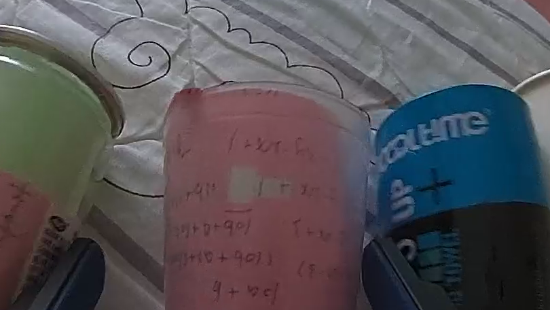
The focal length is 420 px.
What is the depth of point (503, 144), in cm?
10.8
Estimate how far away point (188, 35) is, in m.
0.20
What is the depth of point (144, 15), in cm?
20.7
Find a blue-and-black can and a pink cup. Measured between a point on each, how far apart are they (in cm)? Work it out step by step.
Blue-and-black can: pixel (460, 190), depth ≈ 10.5 cm
Pink cup: pixel (264, 165), depth ≈ 11.0 cm
Gap in the image plane ≈ 5.7 cm
Depth gap = 11.0 - 10.5 = 0.5 cm
Straight-line distance = √(gap in the image plane² + depth gap²) = √(5.7² + 0.5²) = 5.7 cm
